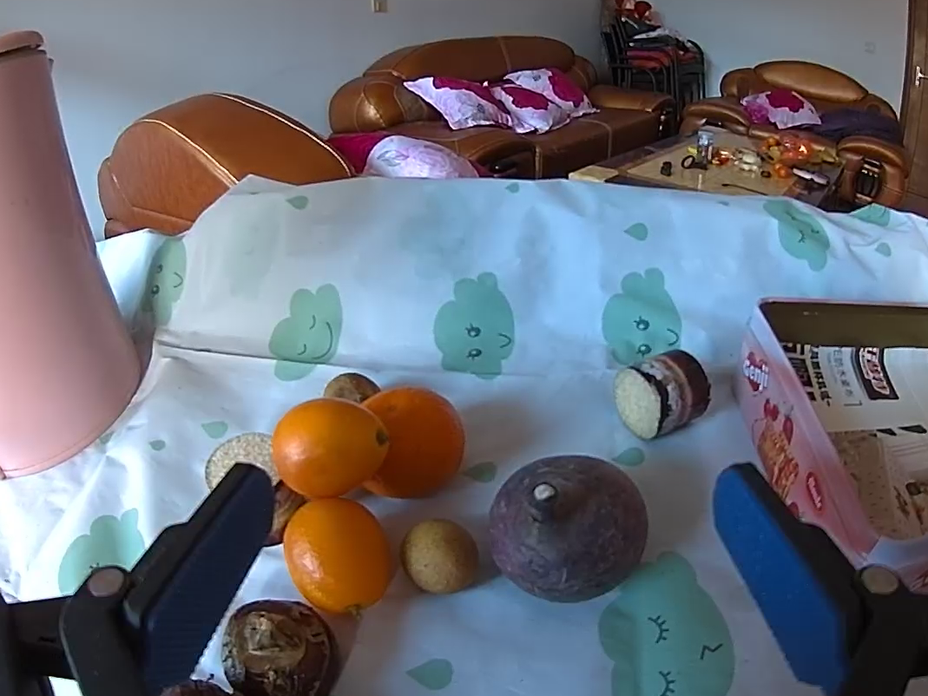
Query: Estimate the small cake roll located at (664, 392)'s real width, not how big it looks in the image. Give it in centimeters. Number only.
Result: 4.3
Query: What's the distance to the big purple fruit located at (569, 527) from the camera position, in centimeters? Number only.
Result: 14.0
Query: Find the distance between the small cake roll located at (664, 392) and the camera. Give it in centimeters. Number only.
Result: 20.7
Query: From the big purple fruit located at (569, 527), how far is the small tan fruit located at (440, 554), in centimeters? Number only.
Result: 4.4
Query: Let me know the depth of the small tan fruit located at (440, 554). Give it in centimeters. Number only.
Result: 15.5
